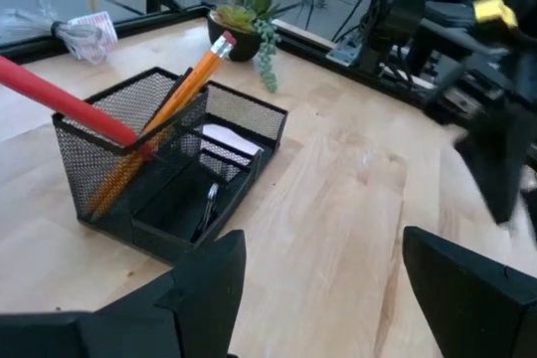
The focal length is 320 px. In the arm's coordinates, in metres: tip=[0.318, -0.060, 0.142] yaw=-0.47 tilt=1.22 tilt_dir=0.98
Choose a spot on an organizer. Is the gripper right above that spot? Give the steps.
Organizer: pixel (153, 215)
Spot straight below the gripper: below the picture
Gap right in the picture ≈ -0.086 m
Gap up in the picture ≈ 0.116 m
Picture right, in the arm's axes = (cos(yaw), sin(yaw)) = (cos(-0.47), sin(-0.47)) = (0.892, -0.453)
Picture up, in the arm's axes = (-sin(yaw), cos(yaw)) = (0.453, 0.892)
Move = gap right · picture right + gap up · picture up = -0.086 · (0.892, -0.453) + 0.116 · (0.453, 0.892) = (-0.024, 0.142) m
New position = tip + move = (0.318, -0.060) + (-0.024, 0.142) = (0.294, 0.082) m
Distance to move = √((-0.024)² + 0.142²) = 0.144 m
Lined up (within 0.02 m)? 0.144 ≥ 0.02, so no
